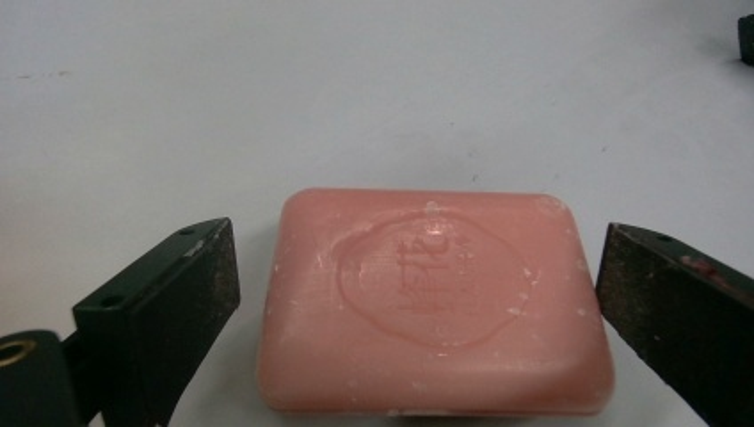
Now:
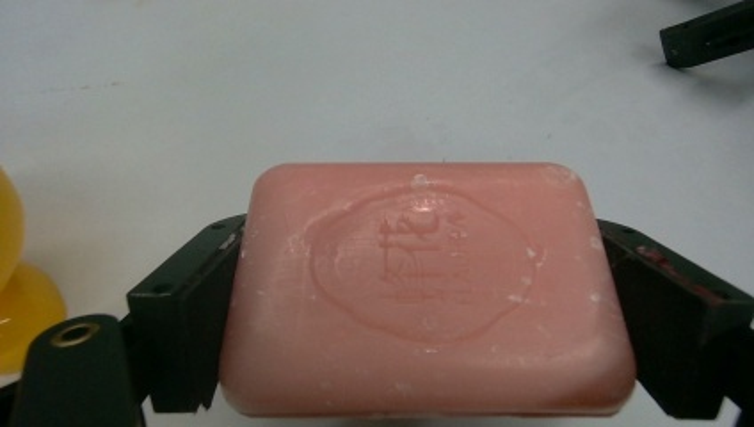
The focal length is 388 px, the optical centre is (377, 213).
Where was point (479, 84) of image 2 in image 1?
[513, 82]
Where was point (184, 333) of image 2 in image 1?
on the gripper
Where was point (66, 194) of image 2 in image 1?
out of view
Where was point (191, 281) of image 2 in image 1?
on the gripper
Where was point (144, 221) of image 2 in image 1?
[83, 254]
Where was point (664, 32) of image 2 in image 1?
[744, 22]
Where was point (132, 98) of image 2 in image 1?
[83, 91]
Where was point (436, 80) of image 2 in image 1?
[461, 76]
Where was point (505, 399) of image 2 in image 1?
moved
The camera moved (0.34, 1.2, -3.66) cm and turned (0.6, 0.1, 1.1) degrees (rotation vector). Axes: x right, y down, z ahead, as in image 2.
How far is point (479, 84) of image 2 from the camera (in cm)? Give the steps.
Same point in image 1: (513, 82)
Lens distortion: small
Corrected for the turn = (513, 82) rotated by (-0.6, -0.1, -1.1) degrees = (509, 84)
Shift in x = 509 - 479 = 30 px
Pixels from centre = 509 - 377 = 132 px
Depth = (focal length * move right - pixels from centre * move ahead) / shift = (388 * 0.34 - 132 * (-3.66)) / 30 = (131.92 - (-483.12)) / 30 = 615.04 / 30 = 20.5 cm
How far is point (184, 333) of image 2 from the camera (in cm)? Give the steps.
Same point in image 1: it moves with the camera, so can't triangulate
Depth by eye ≈ 6.3 cm
